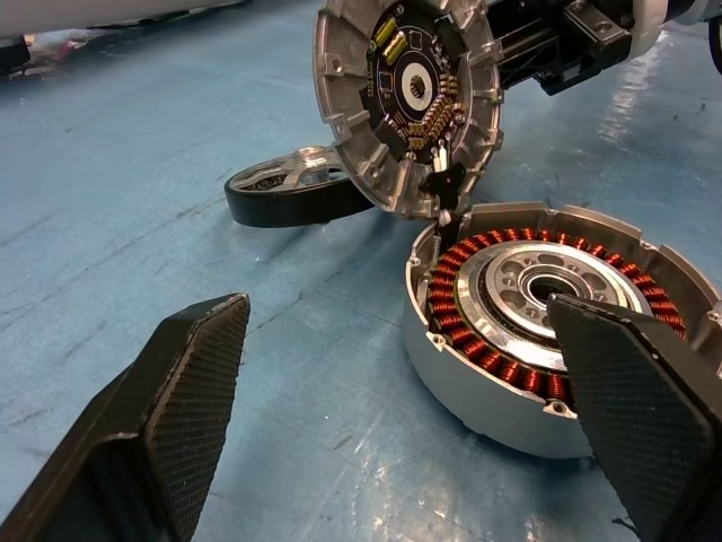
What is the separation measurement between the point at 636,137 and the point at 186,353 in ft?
0.996

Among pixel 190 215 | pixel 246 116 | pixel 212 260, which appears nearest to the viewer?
pixel 212 260

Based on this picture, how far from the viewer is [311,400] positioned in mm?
142

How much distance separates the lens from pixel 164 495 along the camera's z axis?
64 millimetres

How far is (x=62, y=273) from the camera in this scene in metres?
0.191

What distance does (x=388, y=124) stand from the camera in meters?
0.144

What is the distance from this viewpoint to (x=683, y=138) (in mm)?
274

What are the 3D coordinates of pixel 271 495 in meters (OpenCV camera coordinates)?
(-0.025, 0.060, 0.121)

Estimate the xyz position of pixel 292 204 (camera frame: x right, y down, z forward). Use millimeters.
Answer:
(-27, -27, 171)

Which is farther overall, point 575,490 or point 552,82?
point 552,82

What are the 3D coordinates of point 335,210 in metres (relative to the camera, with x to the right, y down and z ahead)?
(-0.011, -0.026, 0.173)

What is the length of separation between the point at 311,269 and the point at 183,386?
0.122 metres

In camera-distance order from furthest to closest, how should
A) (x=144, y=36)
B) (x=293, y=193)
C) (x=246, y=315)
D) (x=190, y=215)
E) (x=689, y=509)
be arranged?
(x=144, y=36), (x=190, y=215), (x=293, y=193), (x=246, y=315), (x=689, y=509)

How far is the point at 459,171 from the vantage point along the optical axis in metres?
0.162

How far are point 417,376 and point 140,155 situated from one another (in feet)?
0.742

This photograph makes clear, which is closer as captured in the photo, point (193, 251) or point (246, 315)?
point (246, 315)

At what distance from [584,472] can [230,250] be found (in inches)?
6.24

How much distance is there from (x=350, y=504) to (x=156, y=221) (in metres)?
0.166

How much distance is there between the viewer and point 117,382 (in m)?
0.067

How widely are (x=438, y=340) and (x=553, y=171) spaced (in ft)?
0.560

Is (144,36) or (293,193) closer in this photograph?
(293,193)

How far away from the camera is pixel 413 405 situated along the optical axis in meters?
0.140

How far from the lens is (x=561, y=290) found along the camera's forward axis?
0.479ft
